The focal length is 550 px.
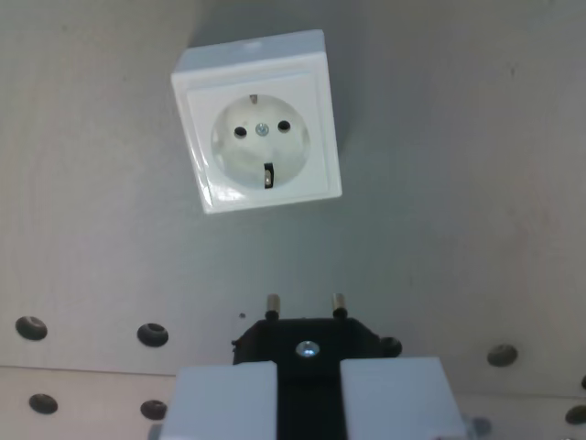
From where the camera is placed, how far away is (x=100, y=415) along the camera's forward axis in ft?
1.182

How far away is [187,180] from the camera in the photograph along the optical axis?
284 millimetres

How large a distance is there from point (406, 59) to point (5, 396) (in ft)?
1.020

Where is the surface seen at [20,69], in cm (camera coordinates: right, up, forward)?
(-12.6, 7.5, 25.9)

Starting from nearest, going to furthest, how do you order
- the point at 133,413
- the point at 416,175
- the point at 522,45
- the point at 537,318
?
the point at 522,45 → the point at 416,175 → the point at 537,318 → the point at 133,413

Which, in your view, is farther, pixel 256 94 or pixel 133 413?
pixel 133 413

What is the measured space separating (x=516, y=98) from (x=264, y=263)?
0.153m

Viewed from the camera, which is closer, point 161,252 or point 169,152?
point 169,152

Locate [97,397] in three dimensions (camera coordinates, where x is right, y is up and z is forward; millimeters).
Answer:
(-123, -104, 352)

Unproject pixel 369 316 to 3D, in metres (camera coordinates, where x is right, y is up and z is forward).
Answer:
(0.044, -0.050, 0.326)

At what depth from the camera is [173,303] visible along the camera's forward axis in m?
0.320

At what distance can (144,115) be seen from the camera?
26.9 cm

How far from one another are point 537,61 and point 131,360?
0.275 m

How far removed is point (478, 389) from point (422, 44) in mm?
218

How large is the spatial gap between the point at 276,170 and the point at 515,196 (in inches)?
5.23

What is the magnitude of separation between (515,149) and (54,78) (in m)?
0.225

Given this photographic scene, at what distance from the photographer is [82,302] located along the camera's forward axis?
1.045 ft

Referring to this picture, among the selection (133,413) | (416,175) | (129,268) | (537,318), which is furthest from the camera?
(133,413)

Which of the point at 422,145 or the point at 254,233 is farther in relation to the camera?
the point at 254,233

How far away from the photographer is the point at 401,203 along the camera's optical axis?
0.292 m

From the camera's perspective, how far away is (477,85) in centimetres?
26.5

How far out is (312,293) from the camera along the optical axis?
0.318m

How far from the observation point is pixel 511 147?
0.917 ft
